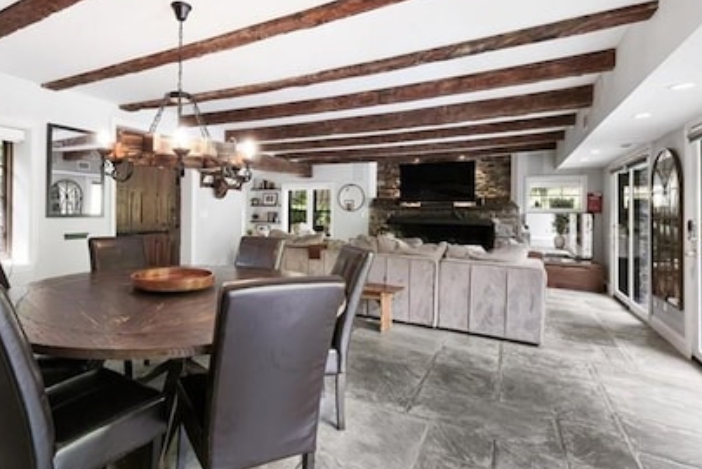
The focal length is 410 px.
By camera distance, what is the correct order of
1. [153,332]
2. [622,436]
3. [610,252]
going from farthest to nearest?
[610,252] > [622,436] > [153,332]

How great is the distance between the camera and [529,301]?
13.6 feet

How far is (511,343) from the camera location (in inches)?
166

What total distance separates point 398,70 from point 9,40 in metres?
2.80

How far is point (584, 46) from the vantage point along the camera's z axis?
3013 millimetres

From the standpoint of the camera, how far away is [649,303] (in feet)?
16.9

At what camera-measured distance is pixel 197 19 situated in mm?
2215

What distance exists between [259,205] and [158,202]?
3978 millimetres

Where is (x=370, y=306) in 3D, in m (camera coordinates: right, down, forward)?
(0.15, 0.80, 4.81)

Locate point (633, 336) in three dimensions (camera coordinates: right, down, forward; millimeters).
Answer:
(2666, 969, 4653)

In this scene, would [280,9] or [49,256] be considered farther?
[49,256]

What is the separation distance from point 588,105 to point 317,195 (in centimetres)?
552

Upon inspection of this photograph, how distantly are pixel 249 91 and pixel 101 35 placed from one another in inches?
54.8

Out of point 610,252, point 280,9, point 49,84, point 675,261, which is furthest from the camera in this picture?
point 610,252

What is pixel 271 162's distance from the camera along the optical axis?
23.0ft

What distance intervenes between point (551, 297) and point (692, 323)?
91.8 inches

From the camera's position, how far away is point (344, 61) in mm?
3061

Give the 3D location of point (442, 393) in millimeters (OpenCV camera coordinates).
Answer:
(559, 1055, 2976)

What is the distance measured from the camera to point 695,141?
388cm

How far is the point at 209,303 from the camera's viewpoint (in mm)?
1927

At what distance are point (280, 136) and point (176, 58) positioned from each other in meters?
2.84

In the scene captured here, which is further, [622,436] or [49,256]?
[49,256]

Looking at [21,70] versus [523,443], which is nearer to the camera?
[523,443]
